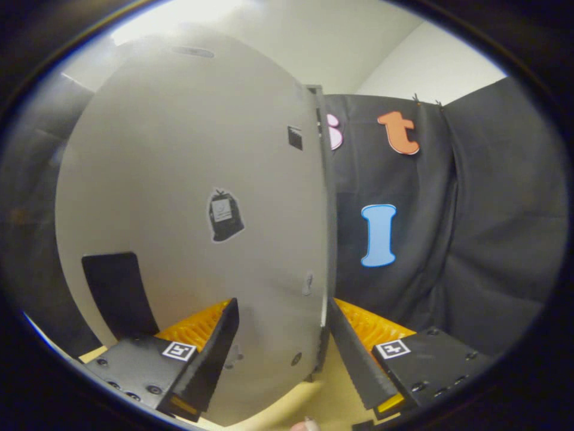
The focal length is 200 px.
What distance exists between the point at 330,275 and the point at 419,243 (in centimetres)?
63.3

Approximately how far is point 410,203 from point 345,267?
0.439 metres

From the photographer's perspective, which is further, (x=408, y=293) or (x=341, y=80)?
(x=341, y=80)

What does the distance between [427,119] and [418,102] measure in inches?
5.71

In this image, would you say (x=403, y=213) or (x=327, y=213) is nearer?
(x=327, y=213)

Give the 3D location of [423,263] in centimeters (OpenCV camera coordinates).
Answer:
(63.4, 24.6, 72.8)

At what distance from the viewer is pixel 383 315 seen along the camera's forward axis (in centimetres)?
77.5

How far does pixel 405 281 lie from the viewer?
0.749 metres

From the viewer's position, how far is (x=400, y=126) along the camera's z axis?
741 millimetres

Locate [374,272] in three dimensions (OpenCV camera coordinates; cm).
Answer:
(39.2, 28.6, 78.0)

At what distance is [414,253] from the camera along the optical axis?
2.419 ft

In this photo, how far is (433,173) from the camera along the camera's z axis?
70.1cm

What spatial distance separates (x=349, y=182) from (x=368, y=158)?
162 millimetres

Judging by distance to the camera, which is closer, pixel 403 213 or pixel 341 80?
pixel 403 213

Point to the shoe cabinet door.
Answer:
(187,198)

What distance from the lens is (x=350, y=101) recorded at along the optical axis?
0.814 meters

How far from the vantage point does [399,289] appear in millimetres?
759

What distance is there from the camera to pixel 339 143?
2.713ft
